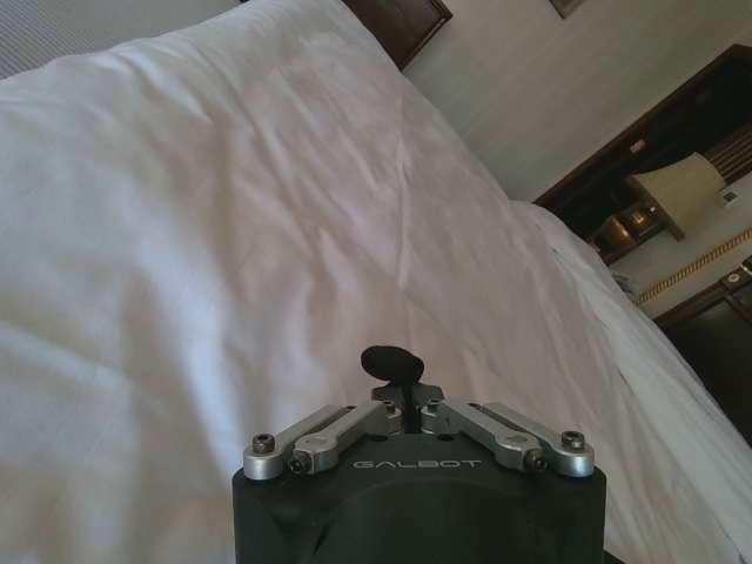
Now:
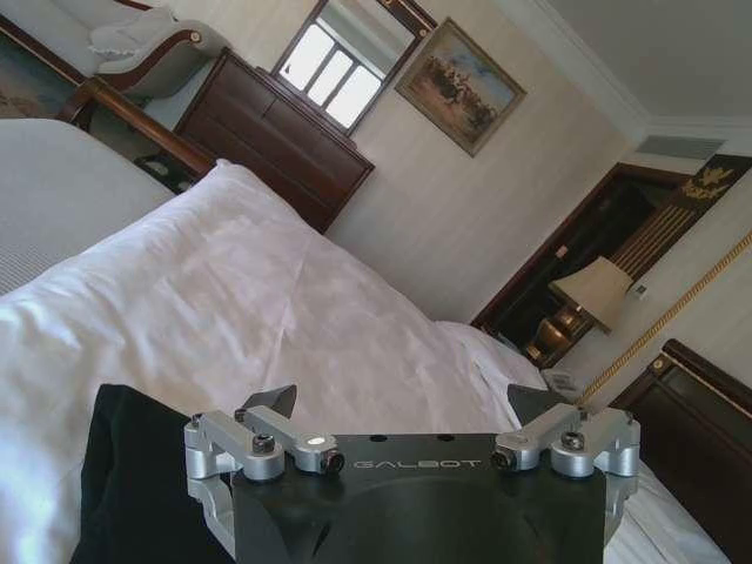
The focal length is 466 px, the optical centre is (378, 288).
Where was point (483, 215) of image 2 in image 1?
[560, 92]
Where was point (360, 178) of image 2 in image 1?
[433, 26]
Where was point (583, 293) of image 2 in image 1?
[665, 192]
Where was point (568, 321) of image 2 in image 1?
[638, 220]
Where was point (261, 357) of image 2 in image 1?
[392, 186]
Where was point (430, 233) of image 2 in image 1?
[497, 106]
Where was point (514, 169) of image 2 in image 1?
[608, 40]
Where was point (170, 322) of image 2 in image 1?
[293, 123]
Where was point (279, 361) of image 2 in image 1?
[408, 196]
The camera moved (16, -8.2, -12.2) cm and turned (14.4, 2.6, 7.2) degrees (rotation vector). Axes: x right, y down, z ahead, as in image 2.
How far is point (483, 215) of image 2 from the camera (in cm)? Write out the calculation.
Same point in image 1: (560, 92)
Lens distortion: small
Without the rotation = (560, 92) rotated by (-14.4, -2.6, -7.2) degrees = (507, 203)
Parallax in x = 507 - 483 = 24 px
Pixels from centre = 507 - 378 = 129 px
Depth = (focal length * move right - pixels from centre * move ahead) / parallax = (466 * 16 - 129 * (-12.2)) / 24 = (7456 - (-1573.8)) / 24 = 9029.8 / 24 = 376.2 cm
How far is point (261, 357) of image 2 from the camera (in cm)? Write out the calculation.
Same point in image 1: (392, 186)
Lens distortion: small
Without the rotation = (392, 186) rotated by (-14.4, -2.6, -7.2) degrees = (365, 305)
Parallax in x = 365 - 261 = 104 px
Pixels from centre = 365 - 378 = -13 px
Depth = (focal length * move right - pixels from centre * move ahead) / parallax = (466 * 16 - (-13) * (-12.2)) / 104 = (7456 - 158.6) / 104 = 7297.4 / 104 = 70.2 cm
